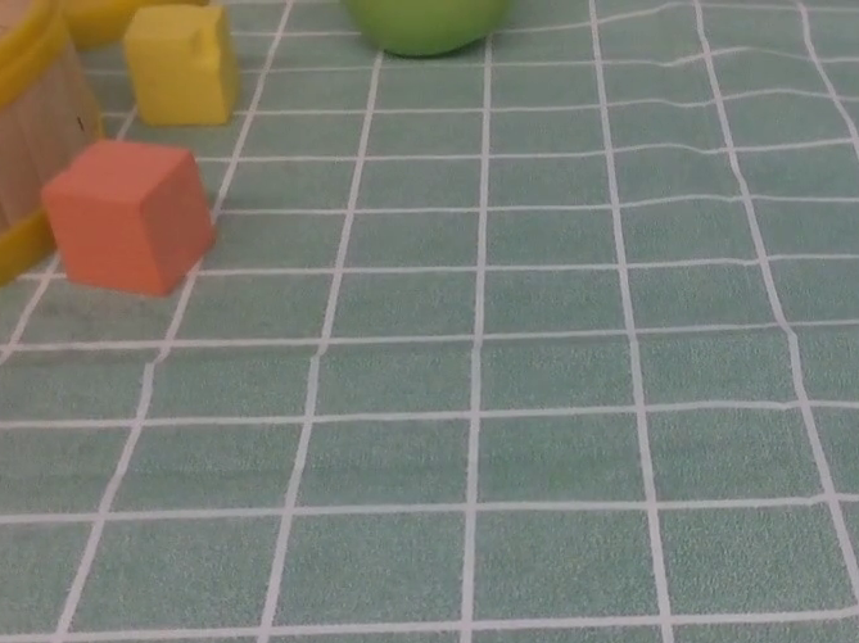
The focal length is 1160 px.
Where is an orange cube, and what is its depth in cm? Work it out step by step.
Location: (125, 203)
Endpoints: (120, 289), (136, 142)
Apparent span = sqrt((136 - 120)^2 + (289 - 142)^2) = 148 px
Real span: about 4.9 cm
Depth = focal length * real span / apparent span = 1160 * 4.9 / 148 = 38.4 cm
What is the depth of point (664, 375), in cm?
32.7
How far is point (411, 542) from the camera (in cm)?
29.1
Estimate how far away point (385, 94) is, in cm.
48.4
